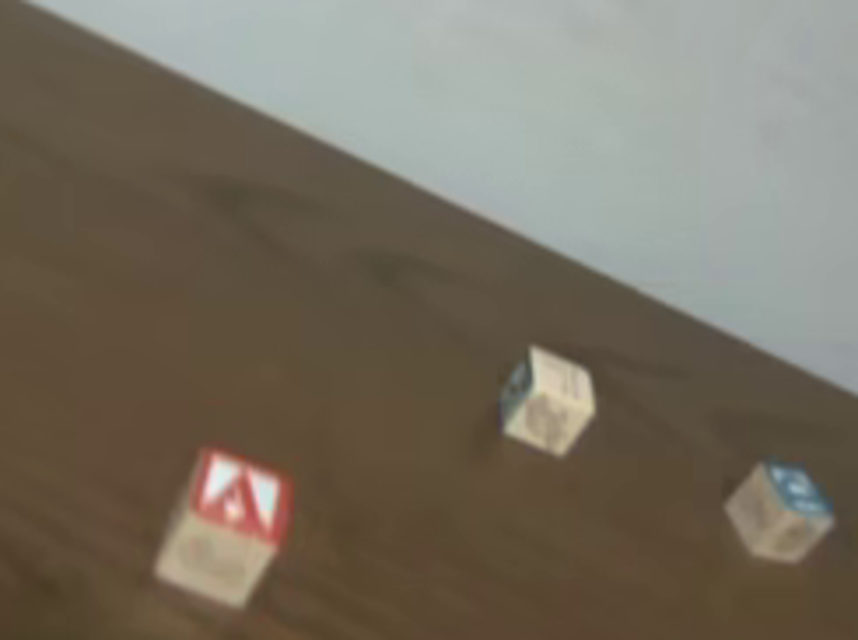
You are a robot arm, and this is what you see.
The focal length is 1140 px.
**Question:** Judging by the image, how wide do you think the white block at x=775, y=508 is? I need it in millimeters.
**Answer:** 41 millimeters.

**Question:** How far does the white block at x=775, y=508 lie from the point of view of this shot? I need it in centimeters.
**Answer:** 49.9 centimeters.

